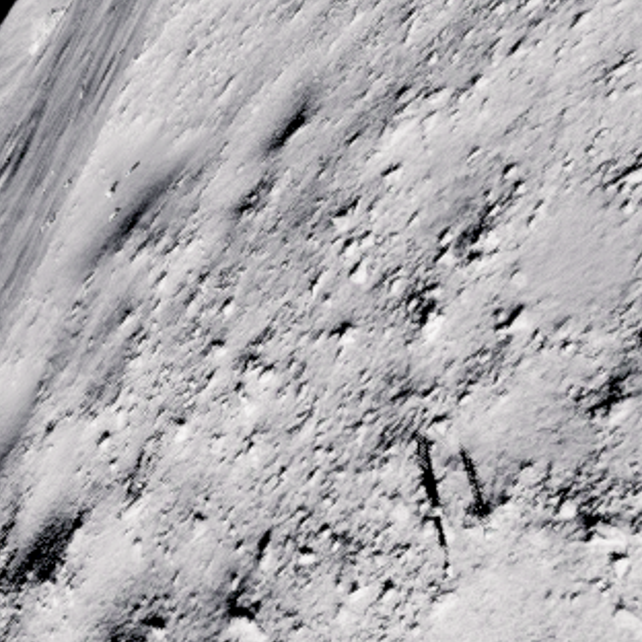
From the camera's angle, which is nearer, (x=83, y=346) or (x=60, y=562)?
(x=60, y=562)

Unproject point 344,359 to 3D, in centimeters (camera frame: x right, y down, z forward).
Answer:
(8, 13, 212)

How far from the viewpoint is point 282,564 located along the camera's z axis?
1.92m

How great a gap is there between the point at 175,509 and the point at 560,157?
178 cm

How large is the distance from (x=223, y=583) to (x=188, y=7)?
438cm

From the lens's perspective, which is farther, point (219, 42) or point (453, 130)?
point (219, 42)

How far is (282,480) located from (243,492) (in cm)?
19

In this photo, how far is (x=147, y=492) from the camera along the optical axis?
104 inches

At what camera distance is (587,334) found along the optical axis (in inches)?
60.5

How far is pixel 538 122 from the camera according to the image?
195 cm

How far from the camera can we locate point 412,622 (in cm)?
153

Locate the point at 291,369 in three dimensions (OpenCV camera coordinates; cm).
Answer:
(-10, 18, 230)

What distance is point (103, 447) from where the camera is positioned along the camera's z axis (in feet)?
10.1

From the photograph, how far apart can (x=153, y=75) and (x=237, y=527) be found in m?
3.89

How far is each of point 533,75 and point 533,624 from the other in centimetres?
159

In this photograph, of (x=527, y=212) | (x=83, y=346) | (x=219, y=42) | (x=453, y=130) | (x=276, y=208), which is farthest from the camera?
(x=219, y=42)

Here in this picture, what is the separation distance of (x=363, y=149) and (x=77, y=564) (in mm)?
2113

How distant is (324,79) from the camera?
3137 mm

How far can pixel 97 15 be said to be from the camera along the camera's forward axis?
1497 centimetres

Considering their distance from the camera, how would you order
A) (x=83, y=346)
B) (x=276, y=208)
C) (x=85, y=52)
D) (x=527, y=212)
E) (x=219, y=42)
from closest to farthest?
(x=527, y=212)
(x=276, y=208)
(x=83, y=346)
(x=219, y=42)
(x=85, y=52)

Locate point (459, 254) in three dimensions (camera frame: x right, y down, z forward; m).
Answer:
(0.41, -0.19, 1.95)

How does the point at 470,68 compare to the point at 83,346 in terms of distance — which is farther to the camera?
the point at 83,346

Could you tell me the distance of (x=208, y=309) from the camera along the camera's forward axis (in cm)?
290
